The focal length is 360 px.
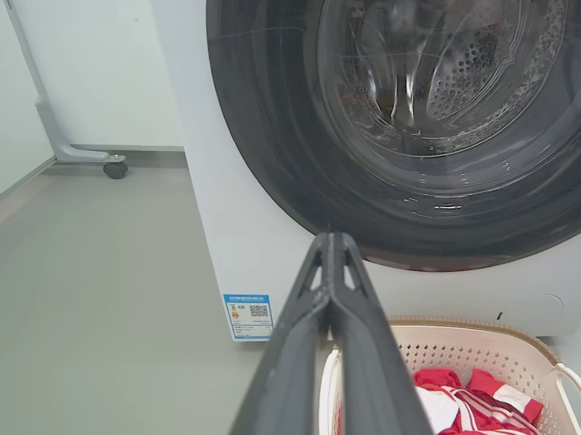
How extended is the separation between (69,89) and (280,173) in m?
0.947

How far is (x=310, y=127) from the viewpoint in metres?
0.400

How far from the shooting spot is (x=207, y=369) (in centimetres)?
61.6

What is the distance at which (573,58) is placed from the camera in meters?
0.356

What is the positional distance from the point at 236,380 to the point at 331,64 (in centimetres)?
50.7

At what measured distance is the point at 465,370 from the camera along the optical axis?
20.05 inches

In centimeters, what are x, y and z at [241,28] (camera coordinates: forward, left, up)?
(33.4, 4.4, 17.3)

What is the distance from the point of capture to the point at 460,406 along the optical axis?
432 mm

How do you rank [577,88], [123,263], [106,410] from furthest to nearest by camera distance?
[123,263] → [106,410] → [577,88]

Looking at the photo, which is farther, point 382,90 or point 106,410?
point 106,410

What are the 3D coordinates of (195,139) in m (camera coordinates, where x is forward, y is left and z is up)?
(0.421, 0.107, 0.089)

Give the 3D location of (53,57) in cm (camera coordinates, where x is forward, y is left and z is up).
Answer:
(101.7, 63.9, 43.3)

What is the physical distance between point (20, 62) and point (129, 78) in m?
0.254

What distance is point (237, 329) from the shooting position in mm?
617

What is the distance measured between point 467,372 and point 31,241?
1.012 metres

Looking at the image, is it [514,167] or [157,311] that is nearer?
[514,167]

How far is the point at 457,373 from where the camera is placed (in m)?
0.515

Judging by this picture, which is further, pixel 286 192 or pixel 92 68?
pixel 92 68

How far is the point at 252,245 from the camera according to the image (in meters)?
0.504

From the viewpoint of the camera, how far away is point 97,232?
0.946 meters

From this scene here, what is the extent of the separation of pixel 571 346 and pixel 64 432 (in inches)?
34.87

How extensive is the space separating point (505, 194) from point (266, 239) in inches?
12.48

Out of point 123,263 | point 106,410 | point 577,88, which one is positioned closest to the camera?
point 577,88
